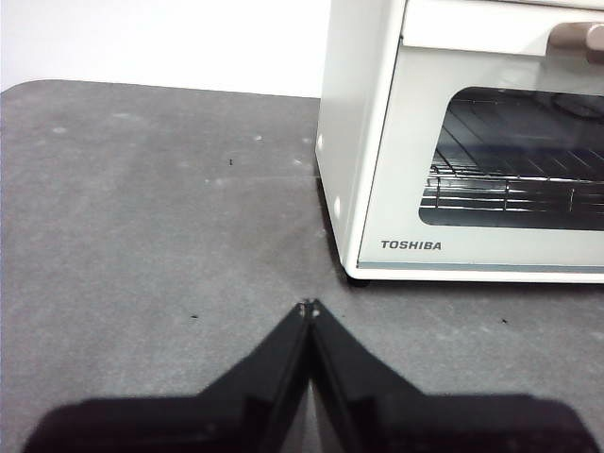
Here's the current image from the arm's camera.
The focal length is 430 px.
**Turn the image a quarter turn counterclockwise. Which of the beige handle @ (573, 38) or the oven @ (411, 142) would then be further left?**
The beige handle

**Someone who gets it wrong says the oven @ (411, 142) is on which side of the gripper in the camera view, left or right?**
Left

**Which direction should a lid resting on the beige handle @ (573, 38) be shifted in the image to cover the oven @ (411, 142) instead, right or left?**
Left

